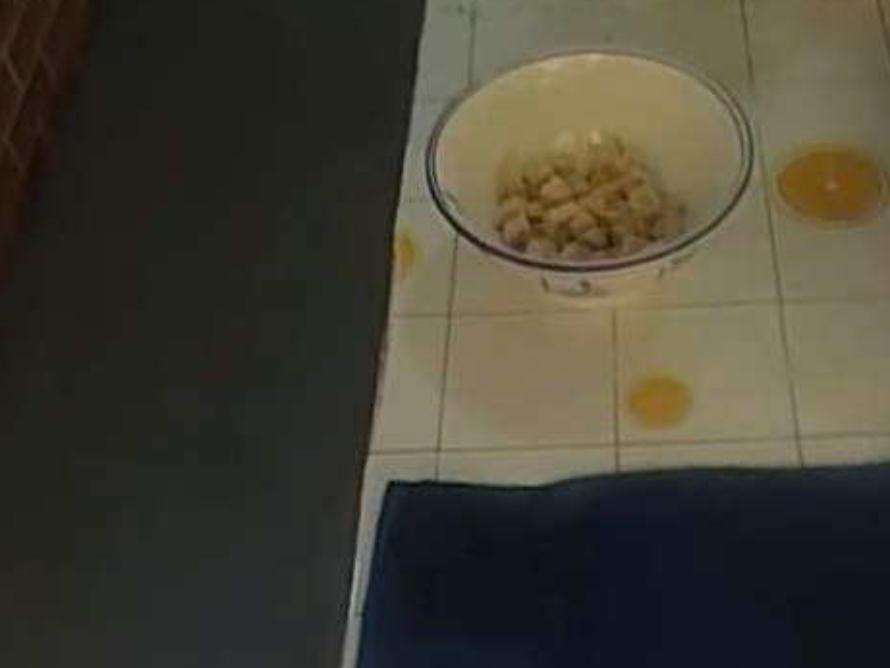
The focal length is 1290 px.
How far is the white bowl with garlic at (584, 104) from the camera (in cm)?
79.3
